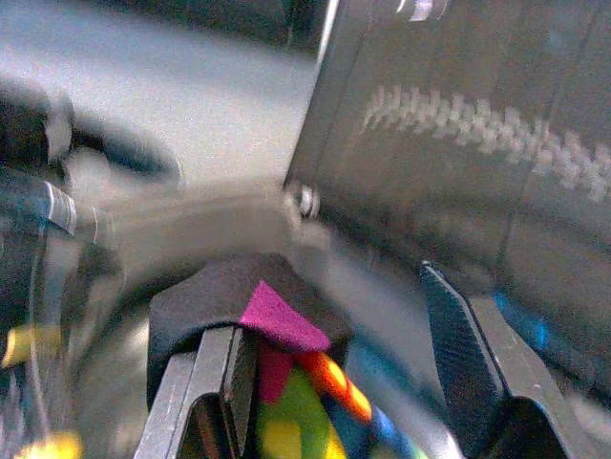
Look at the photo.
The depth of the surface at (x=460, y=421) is 8.1 cm.
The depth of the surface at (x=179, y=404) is 6.6 cm.
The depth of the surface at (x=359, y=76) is 42.7 cm.
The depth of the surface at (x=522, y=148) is 31.1 cm.
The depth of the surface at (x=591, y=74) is 27.4 cm.
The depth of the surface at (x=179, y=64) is 52.7 cm.
